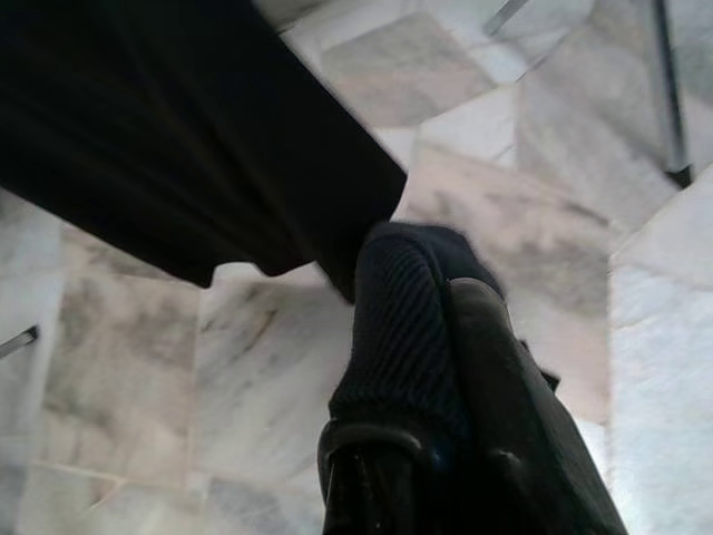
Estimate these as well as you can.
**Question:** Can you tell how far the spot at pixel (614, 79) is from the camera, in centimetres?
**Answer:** Approximately 76.7 cm.

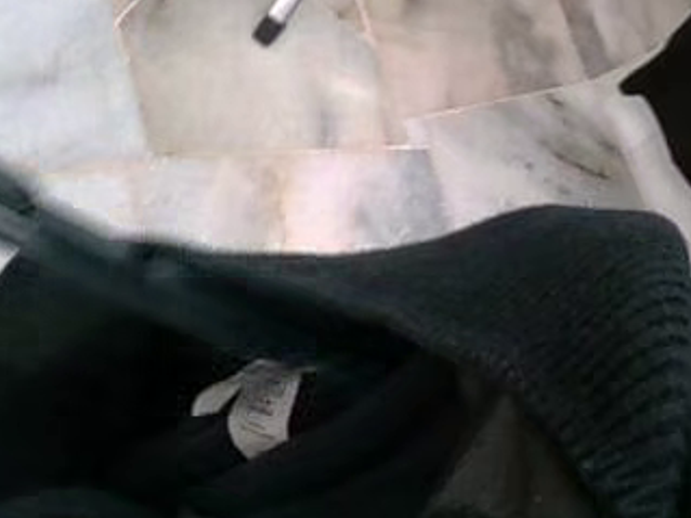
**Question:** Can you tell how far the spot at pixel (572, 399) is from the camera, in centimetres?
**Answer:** Approximately 6.3 cm.

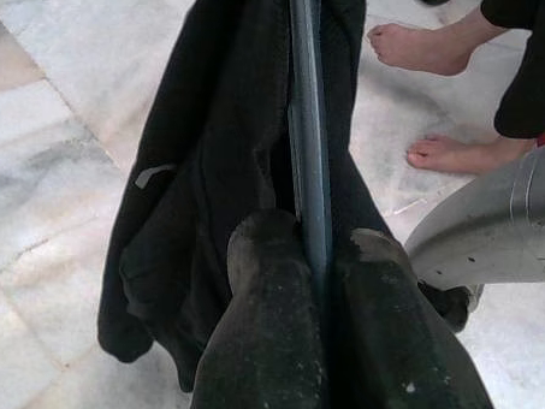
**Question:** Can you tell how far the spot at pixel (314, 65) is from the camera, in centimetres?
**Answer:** Approximately 9.6 cm.

